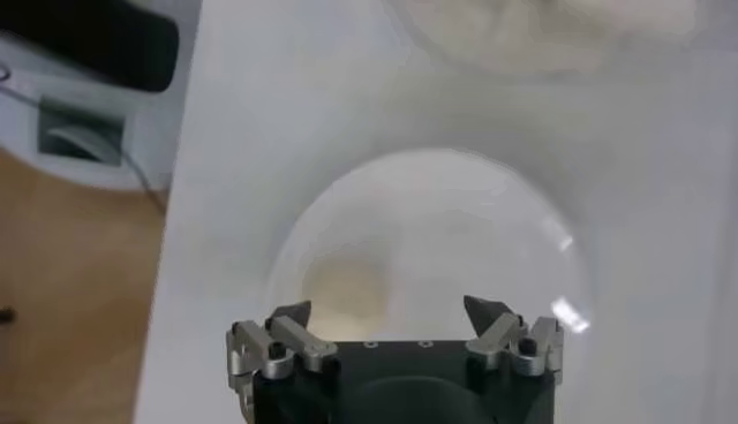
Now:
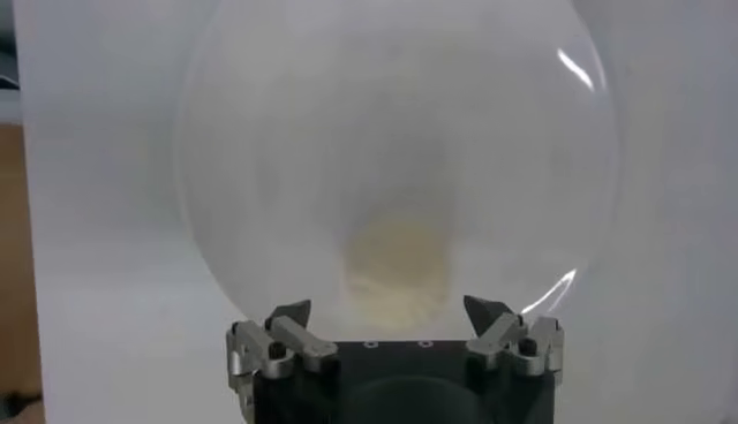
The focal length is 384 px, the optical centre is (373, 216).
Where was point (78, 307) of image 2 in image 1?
[167, 396]
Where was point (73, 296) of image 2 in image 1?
[165, 388]
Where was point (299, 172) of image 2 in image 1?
[346, 311]
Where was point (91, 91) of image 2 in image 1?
[210, 240]
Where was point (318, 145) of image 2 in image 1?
[363, 293]
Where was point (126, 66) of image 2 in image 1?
[237, 225]
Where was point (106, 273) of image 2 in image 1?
[193, 373]
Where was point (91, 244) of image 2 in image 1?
[187, 350]
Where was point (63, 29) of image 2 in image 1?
[201, 198]
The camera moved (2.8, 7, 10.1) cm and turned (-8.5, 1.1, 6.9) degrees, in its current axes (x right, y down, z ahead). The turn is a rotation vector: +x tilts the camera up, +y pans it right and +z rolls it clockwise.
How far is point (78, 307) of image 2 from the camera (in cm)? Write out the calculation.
In image 1: (167, 396)
Lens distortion: small
With the camera's turn undone = (167, 396) rotated by (8.5, -1.1, -6.9) degrees = (189, 354)
Parallax in x = 189 − 78 = 111 px
Pixels from centre = 189 − 373 = -184 px
Depth = (focal length × move right − pixels from centre × move ahead) / parallax = (384 × 2.8 − (-184) × 10.1) / 111 = (1075.2 − (-1858.4)) / 111 = 2933.6 / 111 = 26.4 cm
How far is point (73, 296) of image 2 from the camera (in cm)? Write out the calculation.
In image 1: (165, 388)
Lens distortion: small
With the camera's turn undone = (165, 388) rotated by (8.5, -1.1, -6.9) degrees = (185, 347)
Parallax in x = 185 − 73 = 112 px
Pixels from centre = 185 − 373 = -188 px
Depth = (focal length × move right − pixels from centre × move ahead) / parallax = (384 × 2.8 − (-188) × 10.1) / 112 = (1075.2 − (-1898.8)) / 112 = 2974 / 112 = 26.6 cm
